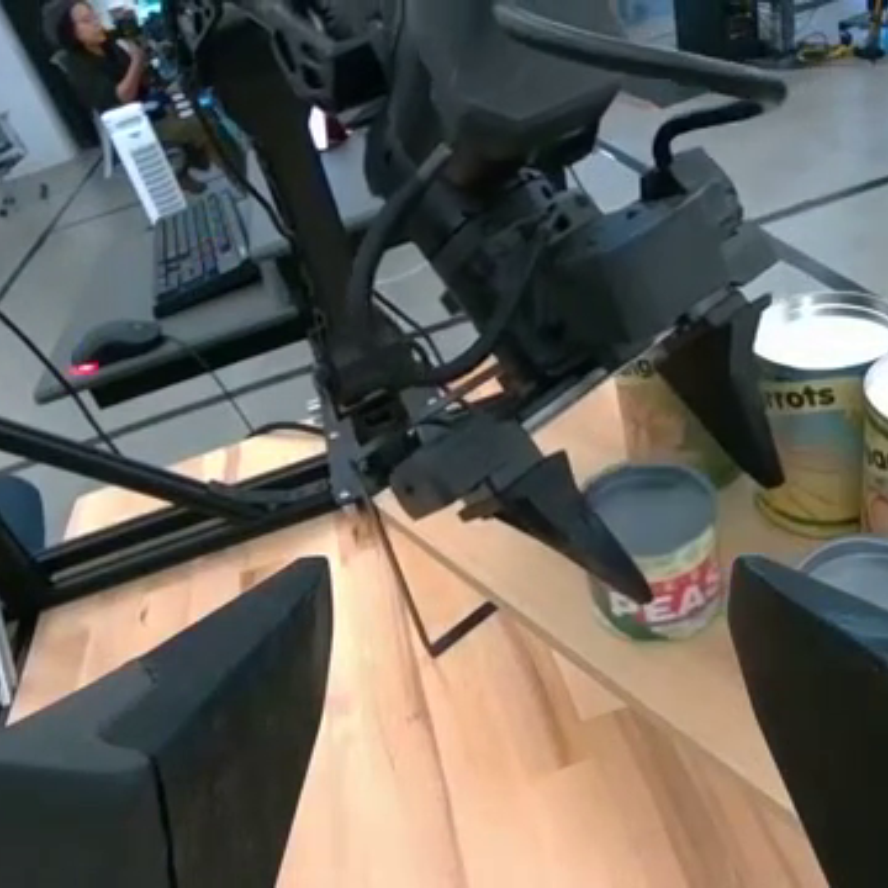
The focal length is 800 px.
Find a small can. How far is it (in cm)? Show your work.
Pixel: (652, 501)
Edge pixels: (649, 465), (661, 638)
Size in the image = sqrt((661 - 649)^2 + (638 - 465)^2) = 173 px
Actual size: about 8.0 cm
Depth = focal length * actual size / size in the image = 800 * 8.0 / 173 = 37.0 cm
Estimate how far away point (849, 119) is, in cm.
399.7
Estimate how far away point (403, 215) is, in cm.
29.4
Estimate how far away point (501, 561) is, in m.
0.436
